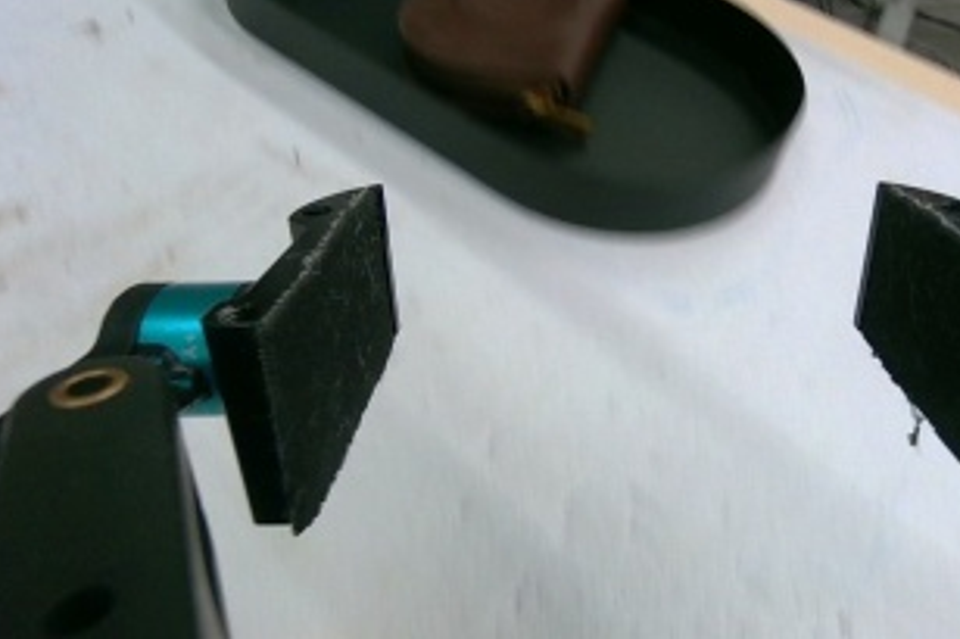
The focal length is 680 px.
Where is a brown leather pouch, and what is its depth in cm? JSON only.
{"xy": [512, 10], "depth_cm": 28.8}
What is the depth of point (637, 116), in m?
0.301
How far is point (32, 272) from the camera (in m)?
0.214
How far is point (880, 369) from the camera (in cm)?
22.9
